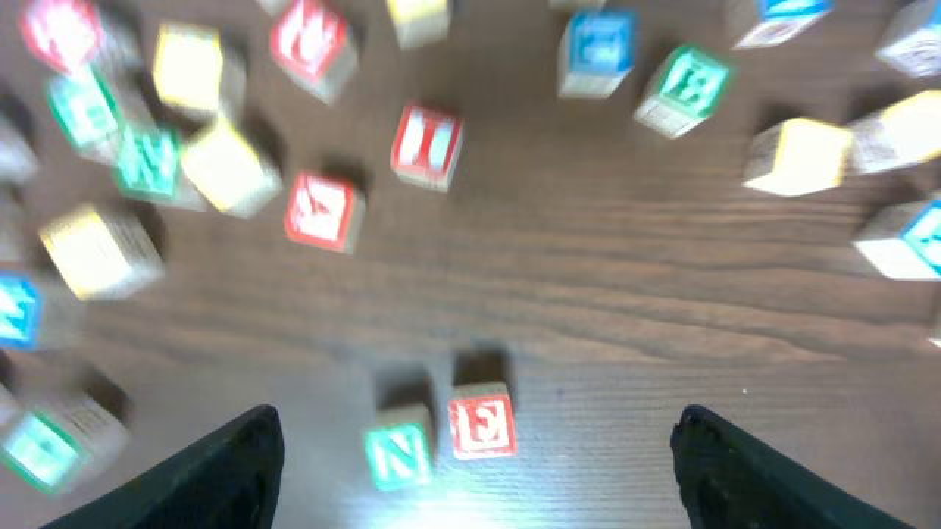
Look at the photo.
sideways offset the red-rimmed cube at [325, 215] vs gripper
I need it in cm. 7.2 left
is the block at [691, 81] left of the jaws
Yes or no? no
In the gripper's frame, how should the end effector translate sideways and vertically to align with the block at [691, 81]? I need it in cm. 10.9 right / 5.0 up
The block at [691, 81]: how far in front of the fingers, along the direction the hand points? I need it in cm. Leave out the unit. 18.3
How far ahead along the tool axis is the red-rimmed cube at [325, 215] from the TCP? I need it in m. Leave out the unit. 0.150
